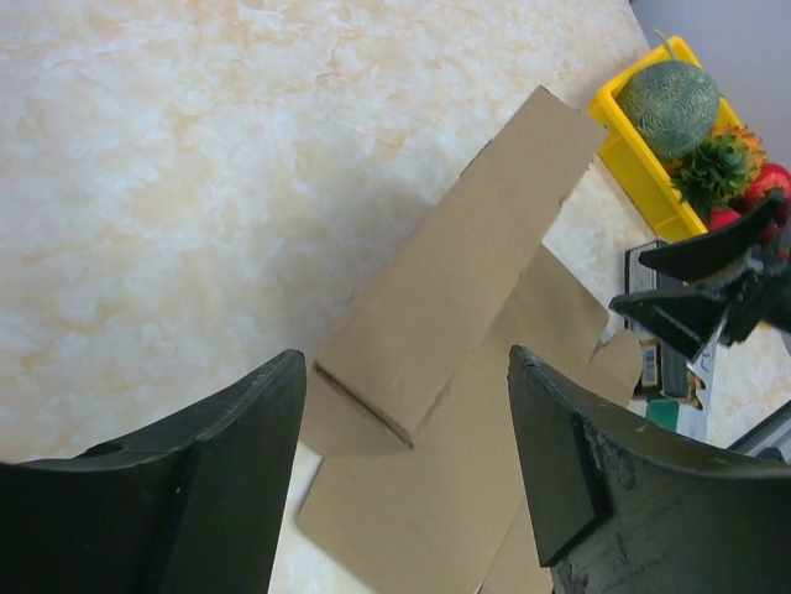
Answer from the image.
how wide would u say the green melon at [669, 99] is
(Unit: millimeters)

115 mm

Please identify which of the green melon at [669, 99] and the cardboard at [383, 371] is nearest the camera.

the cardboard

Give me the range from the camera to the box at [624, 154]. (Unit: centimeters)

60.6 cm

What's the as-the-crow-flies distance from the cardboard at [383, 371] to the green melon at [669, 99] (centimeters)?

53.9 cm

